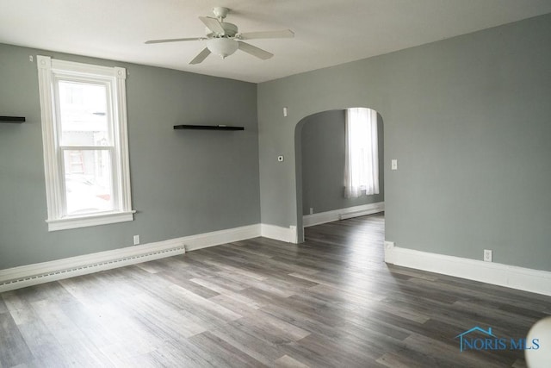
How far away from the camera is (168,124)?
5391 mm

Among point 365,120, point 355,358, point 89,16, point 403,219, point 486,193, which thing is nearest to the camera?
point 355,358

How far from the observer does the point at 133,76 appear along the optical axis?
5020mm

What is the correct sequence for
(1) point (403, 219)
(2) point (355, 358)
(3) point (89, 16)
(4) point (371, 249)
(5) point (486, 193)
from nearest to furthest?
(2) point (355, 358)
(3) point (89, 16)
(5) point (486, 193)
(1) point (403, 219)
(4) point (371, 249)

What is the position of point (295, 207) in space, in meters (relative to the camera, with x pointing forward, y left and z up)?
(6.03, -0.33, -0.38)

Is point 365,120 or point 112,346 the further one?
point 365,120

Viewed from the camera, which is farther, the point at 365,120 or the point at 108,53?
the point at 365,120

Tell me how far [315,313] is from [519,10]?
131 inches

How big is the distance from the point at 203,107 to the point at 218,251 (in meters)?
2.26

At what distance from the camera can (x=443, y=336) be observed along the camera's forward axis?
2850 mm

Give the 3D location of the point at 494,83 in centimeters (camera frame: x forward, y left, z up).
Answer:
(386, -229, 105)

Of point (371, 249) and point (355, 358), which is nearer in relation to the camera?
point (355, 358)

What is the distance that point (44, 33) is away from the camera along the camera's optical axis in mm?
3729

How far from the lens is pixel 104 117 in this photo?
4.87m

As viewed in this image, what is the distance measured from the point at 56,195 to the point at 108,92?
4.85ft

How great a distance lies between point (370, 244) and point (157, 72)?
4.13 m

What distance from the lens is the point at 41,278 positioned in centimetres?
431

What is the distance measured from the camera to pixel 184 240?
562 centimetres

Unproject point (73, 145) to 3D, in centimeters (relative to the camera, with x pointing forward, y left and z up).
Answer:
(461, 253, 49)

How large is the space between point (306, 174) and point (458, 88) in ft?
12.1

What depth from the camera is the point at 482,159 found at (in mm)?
3994

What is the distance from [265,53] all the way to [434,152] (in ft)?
7.81

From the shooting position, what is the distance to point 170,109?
17.7 feet
